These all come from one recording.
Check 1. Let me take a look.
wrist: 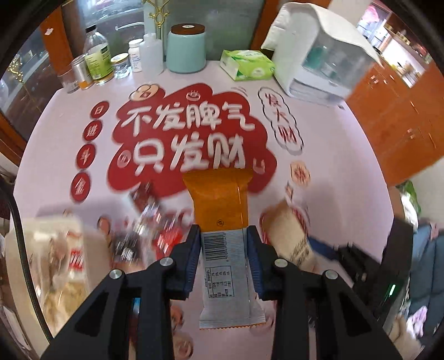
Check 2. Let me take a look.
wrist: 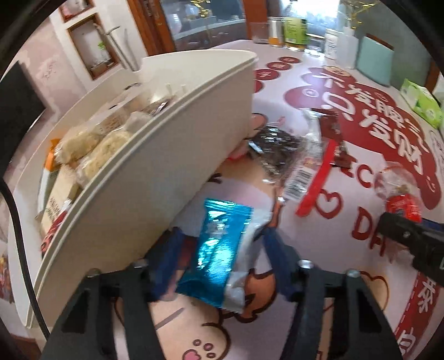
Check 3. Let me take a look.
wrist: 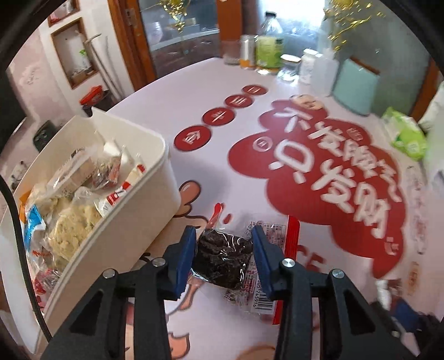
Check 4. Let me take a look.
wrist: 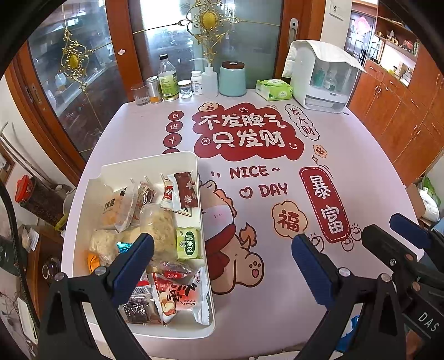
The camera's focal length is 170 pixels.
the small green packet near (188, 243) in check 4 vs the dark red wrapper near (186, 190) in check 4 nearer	The small green packet
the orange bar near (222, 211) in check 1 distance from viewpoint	0.112 m
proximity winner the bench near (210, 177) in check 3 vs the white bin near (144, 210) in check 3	The white bin
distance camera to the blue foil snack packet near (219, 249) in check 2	0.104 m
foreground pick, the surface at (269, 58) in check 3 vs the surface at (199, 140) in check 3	The surface at (199, 140) in check 3
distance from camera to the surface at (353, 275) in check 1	0.141 m
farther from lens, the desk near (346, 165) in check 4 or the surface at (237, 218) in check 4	The desk near (346, 165) in check 4
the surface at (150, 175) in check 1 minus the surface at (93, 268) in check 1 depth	0.124 m
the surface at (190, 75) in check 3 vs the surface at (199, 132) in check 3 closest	The surface at (199, 132) in check 3
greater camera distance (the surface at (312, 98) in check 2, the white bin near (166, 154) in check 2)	The surface at (312, 98) in check 2
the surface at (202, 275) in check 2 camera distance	0.100 m
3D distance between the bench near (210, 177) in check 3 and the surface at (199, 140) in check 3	0.073 m
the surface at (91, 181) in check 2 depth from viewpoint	0.062 m
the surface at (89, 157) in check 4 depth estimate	0.936 m
